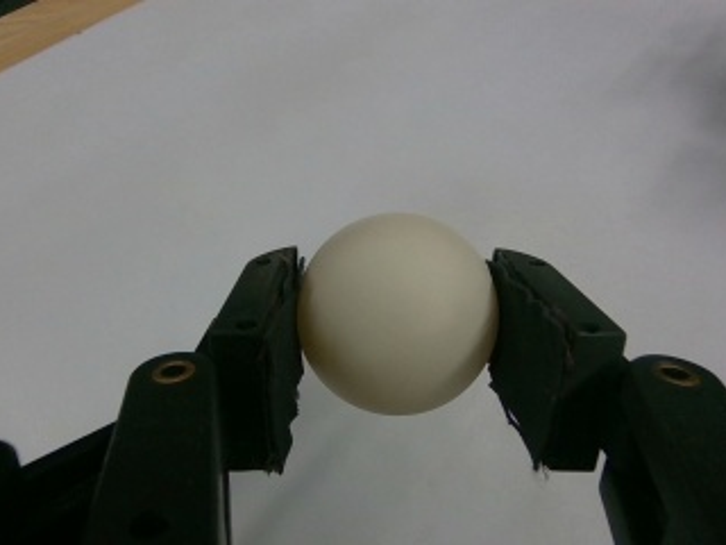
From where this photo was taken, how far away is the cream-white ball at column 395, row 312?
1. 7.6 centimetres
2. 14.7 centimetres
1.
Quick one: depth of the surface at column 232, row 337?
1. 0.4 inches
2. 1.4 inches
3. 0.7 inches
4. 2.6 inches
4.
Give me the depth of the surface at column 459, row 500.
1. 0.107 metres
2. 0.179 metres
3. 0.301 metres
2.
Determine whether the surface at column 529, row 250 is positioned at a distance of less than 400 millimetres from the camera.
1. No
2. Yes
2.
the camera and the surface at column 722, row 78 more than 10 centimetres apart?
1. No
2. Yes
2.
